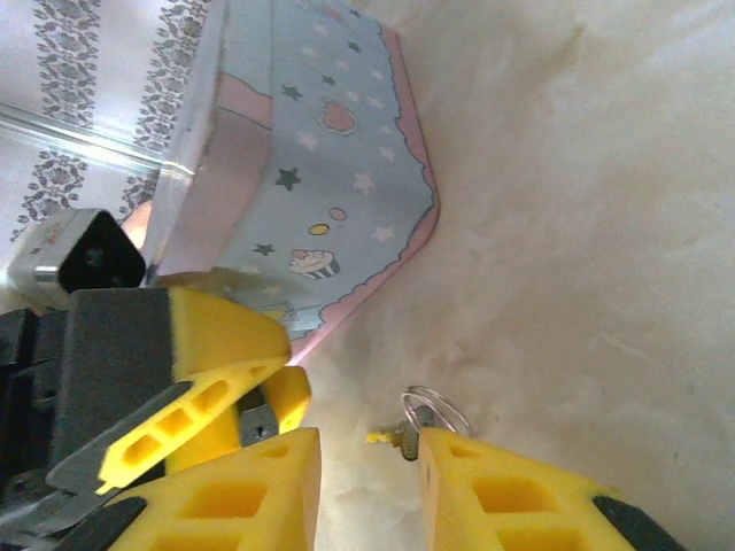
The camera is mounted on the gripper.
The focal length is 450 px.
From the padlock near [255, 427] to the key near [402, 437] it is 53 millimeters.
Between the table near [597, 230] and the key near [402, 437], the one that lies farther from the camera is the key.
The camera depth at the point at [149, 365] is 131 millimeters.
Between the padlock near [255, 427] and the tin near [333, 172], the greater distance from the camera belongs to the padlock.
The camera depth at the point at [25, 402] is 133 millimeters.
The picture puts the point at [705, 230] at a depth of 78 millimeters.
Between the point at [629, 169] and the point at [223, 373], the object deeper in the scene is the point at [223, 373].
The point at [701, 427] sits 72 millimeters from the camera.
